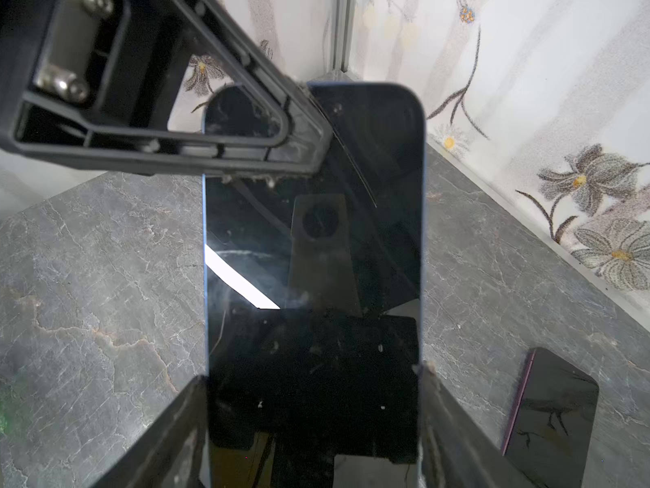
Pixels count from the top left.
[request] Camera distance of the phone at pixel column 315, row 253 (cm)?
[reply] about 9.6 cm
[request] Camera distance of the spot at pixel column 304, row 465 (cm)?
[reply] about 9.8 cm
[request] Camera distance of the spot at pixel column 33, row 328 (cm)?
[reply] about 34.0 cm
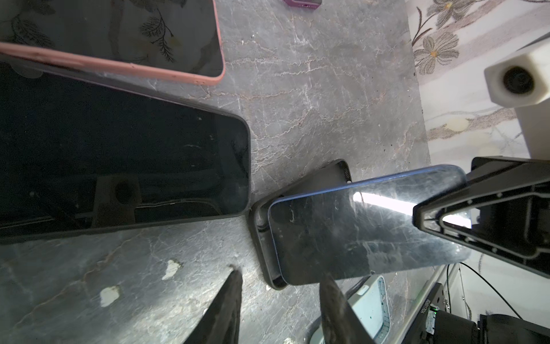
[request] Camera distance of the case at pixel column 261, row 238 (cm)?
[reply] about 15.9 cm
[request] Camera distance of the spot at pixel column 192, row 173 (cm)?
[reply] about 12.8 cm
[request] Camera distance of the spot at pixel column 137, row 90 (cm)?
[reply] about 11.4 cm
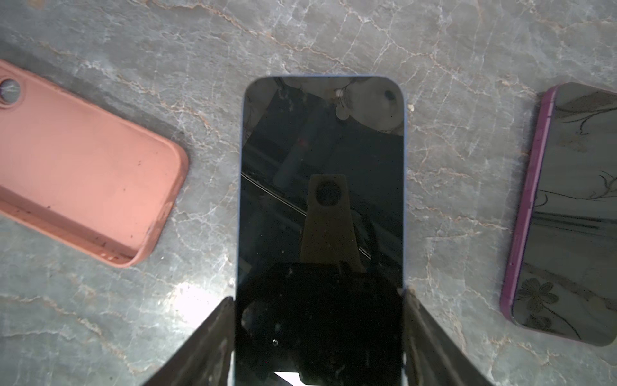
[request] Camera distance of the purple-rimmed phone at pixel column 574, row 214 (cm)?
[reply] about 13.4 cm
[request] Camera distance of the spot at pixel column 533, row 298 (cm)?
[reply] about 13.4 cm
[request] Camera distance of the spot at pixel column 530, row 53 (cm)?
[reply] about 14.5 cm
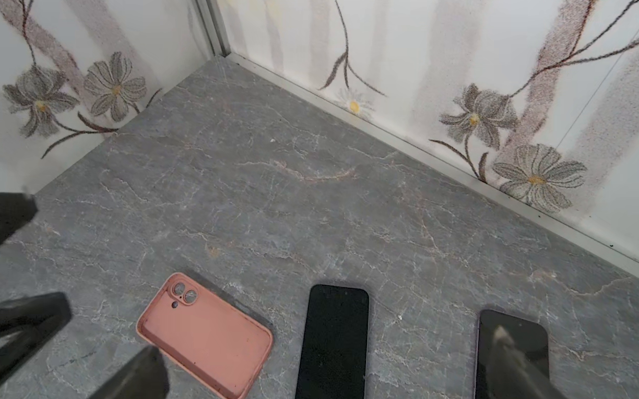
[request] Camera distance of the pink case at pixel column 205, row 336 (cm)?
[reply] about 41.6 cm
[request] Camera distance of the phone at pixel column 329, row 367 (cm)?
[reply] about 38.7 cm
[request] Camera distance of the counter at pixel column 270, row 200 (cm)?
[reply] about 50.1 cm
